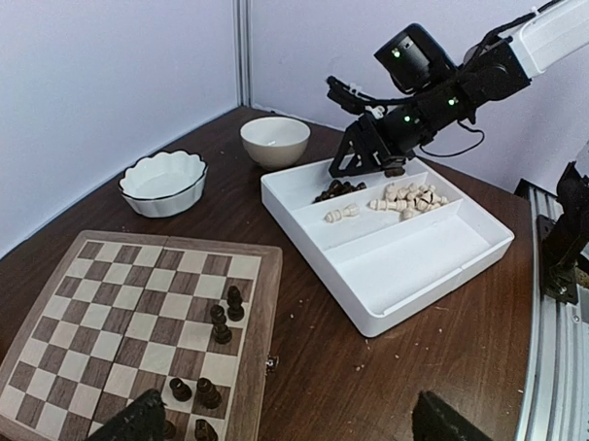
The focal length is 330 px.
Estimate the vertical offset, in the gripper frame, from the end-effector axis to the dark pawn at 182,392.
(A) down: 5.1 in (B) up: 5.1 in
(A)

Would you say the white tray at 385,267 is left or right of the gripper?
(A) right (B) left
(A)

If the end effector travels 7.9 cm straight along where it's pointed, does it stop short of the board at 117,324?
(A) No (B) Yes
(B)

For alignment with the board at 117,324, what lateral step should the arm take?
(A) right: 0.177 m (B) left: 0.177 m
(B)

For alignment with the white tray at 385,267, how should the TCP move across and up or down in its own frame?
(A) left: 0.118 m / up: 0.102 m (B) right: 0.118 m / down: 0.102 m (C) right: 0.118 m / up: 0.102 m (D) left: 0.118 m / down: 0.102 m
(B)

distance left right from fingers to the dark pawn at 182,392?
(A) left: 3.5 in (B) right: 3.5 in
(A)

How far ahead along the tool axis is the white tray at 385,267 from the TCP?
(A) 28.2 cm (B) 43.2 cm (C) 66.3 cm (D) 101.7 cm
(A)

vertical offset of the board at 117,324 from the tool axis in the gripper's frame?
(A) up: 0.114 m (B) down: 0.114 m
(B)

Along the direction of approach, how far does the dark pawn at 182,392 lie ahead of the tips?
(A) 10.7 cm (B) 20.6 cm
(A)

